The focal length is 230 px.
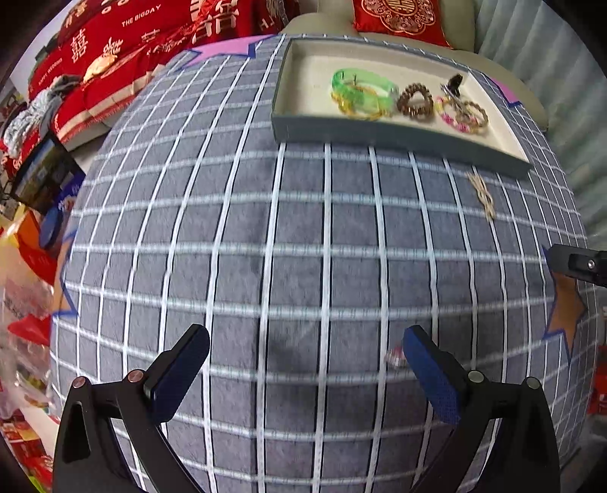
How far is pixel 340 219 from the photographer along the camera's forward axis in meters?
0.167

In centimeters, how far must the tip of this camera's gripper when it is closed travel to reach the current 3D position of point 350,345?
3.7

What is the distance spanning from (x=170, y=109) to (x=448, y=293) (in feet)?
1.194

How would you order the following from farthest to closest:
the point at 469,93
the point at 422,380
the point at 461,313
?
1. the point at 469,93
2. the point at 461,313
3. the point at 422,380

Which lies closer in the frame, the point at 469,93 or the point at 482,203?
the point at 482,203

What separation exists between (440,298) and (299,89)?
0.828 ft

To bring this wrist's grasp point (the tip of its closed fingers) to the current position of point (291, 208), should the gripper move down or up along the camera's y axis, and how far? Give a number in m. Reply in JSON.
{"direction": "up", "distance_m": 0.073}

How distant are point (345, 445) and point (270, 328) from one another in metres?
0.098

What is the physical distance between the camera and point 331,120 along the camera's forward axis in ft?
0.524

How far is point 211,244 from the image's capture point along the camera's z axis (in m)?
0.162

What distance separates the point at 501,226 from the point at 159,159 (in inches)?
13.76

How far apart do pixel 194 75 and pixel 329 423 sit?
0.453 meters

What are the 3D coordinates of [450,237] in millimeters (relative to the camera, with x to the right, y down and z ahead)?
(116, -18, 162)

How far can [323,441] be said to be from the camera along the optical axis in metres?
0.122

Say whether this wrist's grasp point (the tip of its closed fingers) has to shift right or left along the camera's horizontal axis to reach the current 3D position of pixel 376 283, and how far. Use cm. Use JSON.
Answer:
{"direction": "right", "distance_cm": 4.8}

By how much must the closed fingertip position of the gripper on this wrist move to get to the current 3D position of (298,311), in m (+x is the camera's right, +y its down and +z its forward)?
(-0.005, -0.001, 0.018)

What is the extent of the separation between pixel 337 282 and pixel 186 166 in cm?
17.1

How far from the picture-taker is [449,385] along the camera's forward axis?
60 mm

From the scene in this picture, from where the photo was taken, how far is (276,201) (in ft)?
0.564

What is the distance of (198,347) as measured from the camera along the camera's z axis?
9.2 centimetres

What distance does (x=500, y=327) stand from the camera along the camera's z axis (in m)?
0.139

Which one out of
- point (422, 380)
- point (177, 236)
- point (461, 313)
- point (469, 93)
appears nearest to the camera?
point (422, 380)

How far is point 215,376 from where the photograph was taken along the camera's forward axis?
0.444 feet

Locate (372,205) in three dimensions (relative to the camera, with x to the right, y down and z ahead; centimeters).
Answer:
(5.0, -4.1, 17.0)

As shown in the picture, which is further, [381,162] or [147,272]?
[381,162]

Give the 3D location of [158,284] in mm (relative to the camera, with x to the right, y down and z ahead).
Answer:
(-114, 19, 154)
